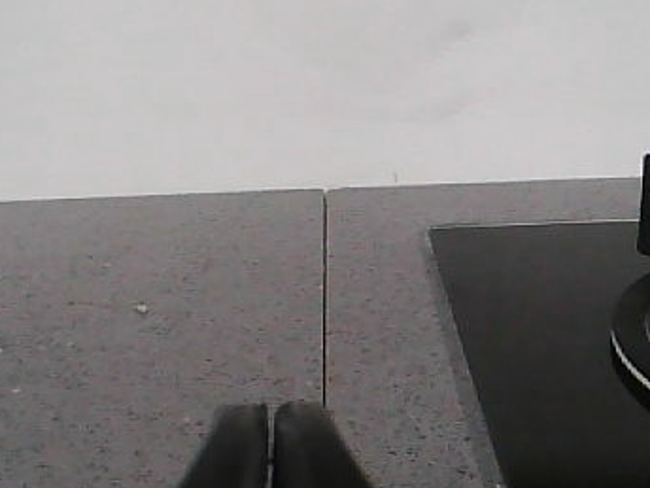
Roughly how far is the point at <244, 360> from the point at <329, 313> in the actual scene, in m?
0.060 m

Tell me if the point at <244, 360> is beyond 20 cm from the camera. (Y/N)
Y

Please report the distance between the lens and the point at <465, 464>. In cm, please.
32.2 cm

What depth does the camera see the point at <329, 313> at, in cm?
44.4 cm

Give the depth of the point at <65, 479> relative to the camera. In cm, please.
31.8 cm

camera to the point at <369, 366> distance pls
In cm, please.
39.0 cm

